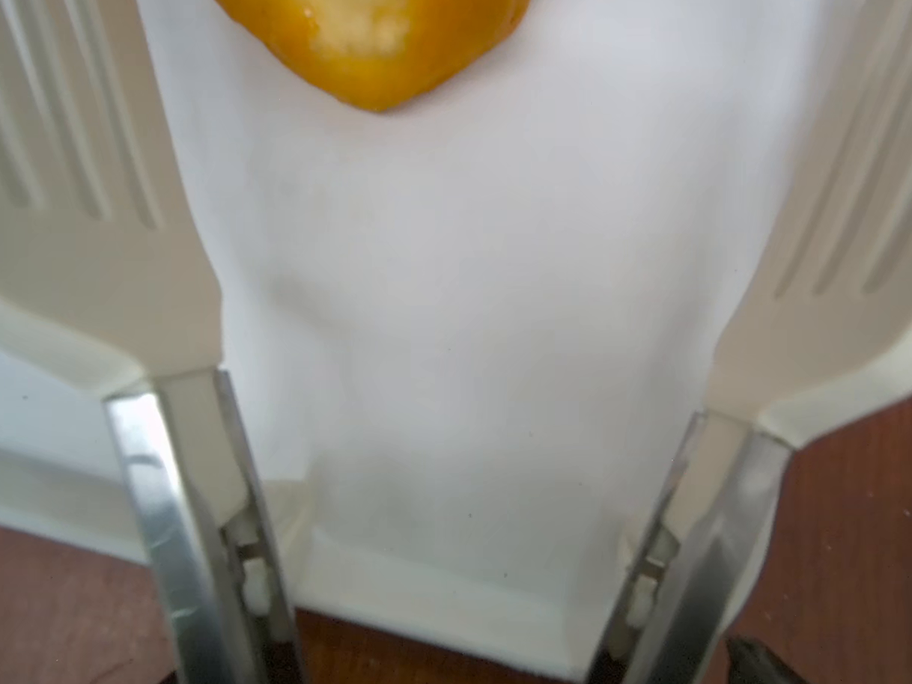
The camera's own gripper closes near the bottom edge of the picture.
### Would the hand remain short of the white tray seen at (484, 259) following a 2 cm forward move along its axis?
yes

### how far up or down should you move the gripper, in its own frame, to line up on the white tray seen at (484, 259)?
6.2 cm up

